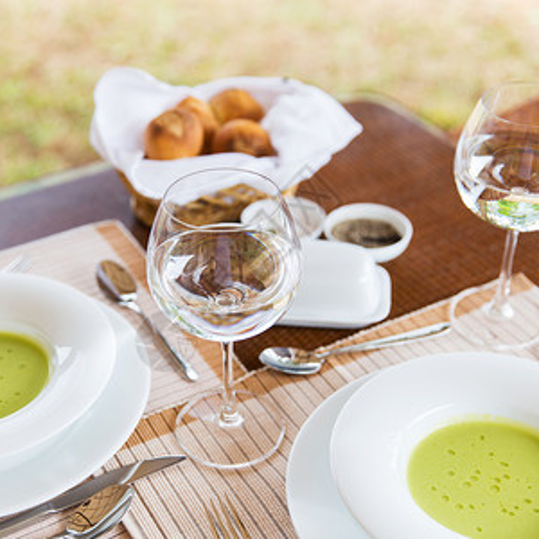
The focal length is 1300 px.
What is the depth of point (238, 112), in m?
1.396
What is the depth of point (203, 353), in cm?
117.5
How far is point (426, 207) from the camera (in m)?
1.394
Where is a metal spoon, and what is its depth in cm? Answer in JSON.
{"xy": [318, 358], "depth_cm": 114.6}
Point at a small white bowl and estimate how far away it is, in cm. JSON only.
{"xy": [374, 216], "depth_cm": 133.5}
